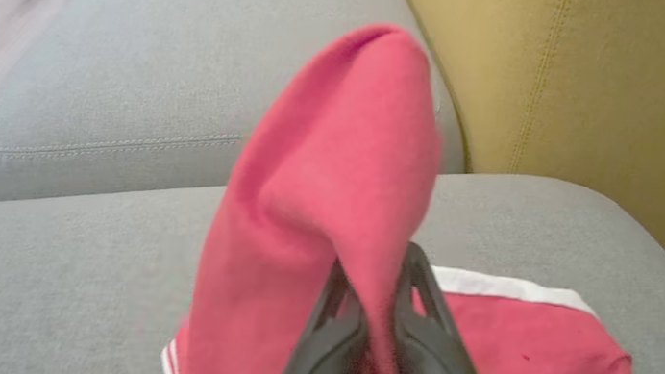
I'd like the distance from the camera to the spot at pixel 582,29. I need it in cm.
39.5 cm
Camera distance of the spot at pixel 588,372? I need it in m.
0.225 m
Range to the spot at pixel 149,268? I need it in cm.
31.7 cm
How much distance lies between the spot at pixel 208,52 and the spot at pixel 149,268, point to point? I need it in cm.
34.4 cm
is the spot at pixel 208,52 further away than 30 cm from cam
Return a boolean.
true
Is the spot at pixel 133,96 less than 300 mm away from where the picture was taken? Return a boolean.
false
